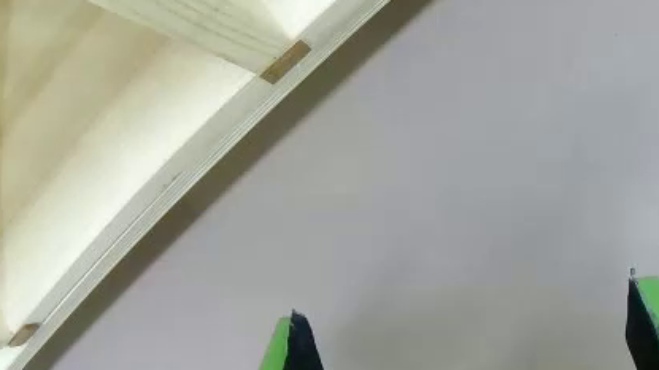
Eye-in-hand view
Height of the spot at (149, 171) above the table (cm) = 7
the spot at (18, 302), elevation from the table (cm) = 7
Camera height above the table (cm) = 25
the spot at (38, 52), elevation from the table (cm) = 7
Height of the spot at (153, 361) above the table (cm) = 0
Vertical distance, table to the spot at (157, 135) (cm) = 7
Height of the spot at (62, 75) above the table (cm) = 7
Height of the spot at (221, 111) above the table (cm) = 7
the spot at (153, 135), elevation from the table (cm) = 7
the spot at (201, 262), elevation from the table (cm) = 0
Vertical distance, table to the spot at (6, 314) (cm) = 7
